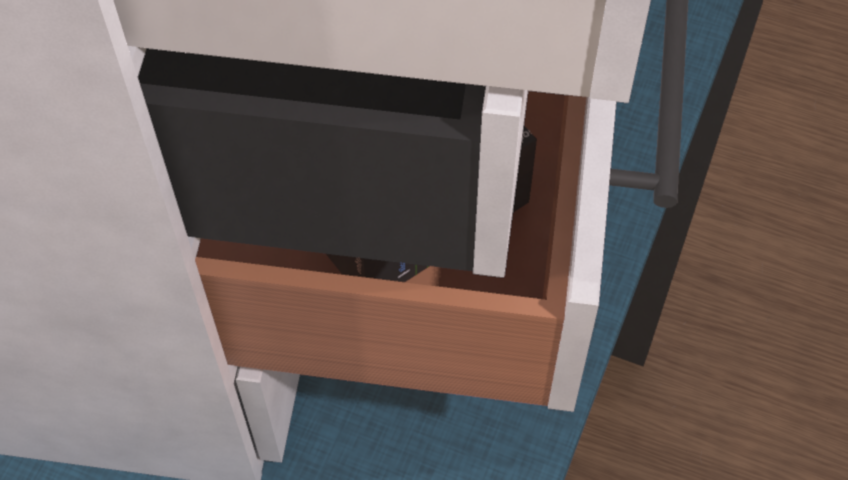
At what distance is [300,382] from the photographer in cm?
77.6

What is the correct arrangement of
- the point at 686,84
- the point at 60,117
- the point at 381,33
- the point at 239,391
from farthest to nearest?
the point at 686,84 → the point at 239,391 → the point at 60,117 → the point at 381,33

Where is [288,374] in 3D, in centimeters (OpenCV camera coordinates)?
(-7.4, 7.3, 72.7)

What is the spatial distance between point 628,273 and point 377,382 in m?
0.236

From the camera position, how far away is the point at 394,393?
2.533ft

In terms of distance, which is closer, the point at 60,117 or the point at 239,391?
the point at 60,117

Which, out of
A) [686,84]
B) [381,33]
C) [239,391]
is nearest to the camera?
[381,33]

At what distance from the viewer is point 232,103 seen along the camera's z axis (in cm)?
45.6

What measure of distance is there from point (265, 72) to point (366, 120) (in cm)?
13.2

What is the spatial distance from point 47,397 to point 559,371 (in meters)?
0.260

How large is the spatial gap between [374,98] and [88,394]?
21.8 centimetres

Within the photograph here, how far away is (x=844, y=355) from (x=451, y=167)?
138.3 centimetres

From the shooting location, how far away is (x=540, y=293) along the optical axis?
654 mm

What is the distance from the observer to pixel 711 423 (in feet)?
5.516

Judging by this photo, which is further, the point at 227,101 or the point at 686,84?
the point at 686,84

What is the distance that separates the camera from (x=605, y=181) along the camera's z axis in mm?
559

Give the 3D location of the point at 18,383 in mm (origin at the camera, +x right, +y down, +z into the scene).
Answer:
(-199, 70, 656)

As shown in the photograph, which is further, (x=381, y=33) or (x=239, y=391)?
(x=239, y=391)

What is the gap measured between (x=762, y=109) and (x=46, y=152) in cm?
159.2

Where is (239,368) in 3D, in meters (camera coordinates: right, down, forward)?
(-0.090, 0.062, 0.650)

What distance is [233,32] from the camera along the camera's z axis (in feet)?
1.361

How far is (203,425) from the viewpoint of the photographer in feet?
2.199

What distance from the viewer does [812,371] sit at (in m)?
1.716
